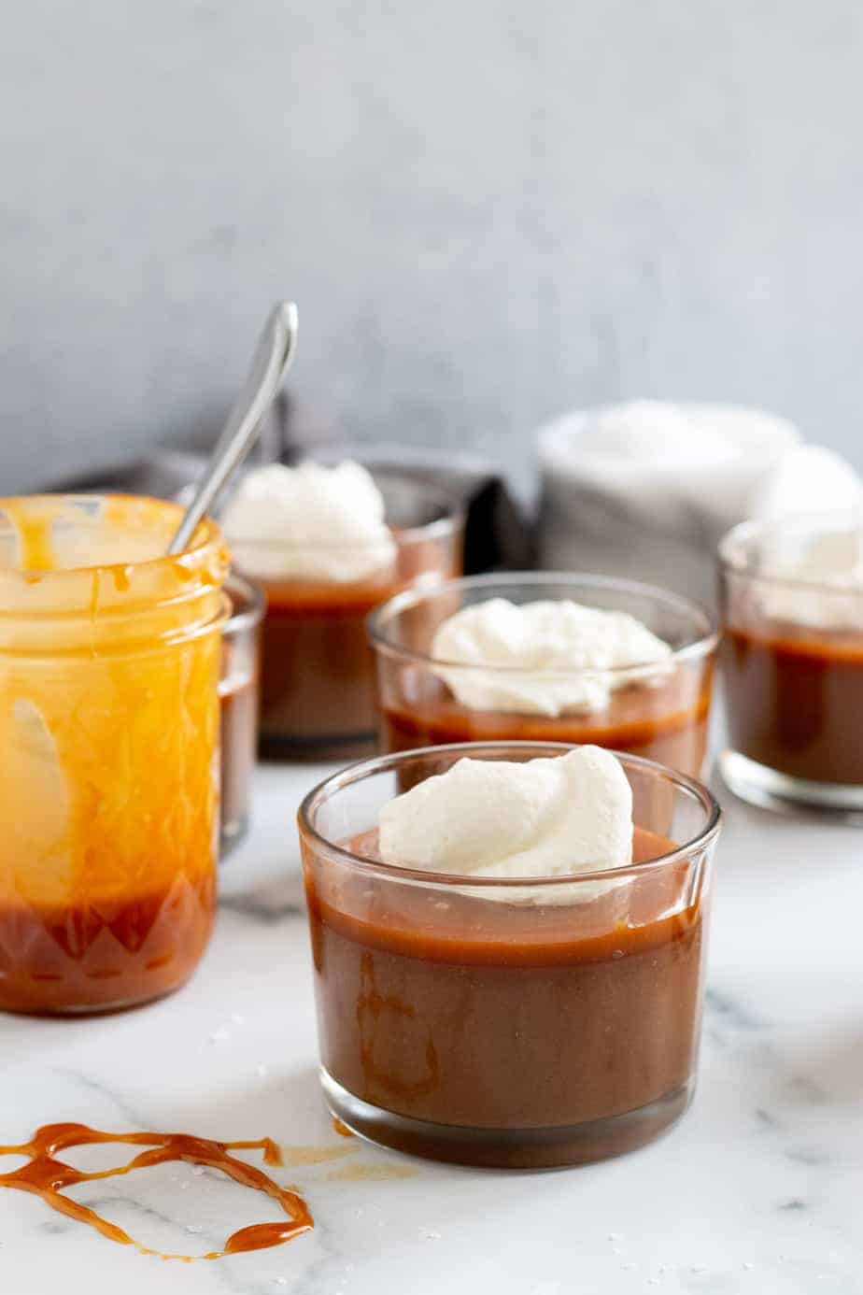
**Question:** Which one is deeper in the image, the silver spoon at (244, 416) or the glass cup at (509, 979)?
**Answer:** the silver spoon

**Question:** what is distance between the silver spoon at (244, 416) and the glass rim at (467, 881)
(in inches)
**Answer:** 5.1 inches

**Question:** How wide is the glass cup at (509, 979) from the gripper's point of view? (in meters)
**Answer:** 0.078 meters

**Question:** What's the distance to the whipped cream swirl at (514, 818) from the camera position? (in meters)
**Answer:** 0.511 meters

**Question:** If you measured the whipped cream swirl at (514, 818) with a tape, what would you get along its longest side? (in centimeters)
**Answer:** 4.7 centimeters

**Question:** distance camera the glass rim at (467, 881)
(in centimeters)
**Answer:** 49.9 centimeters

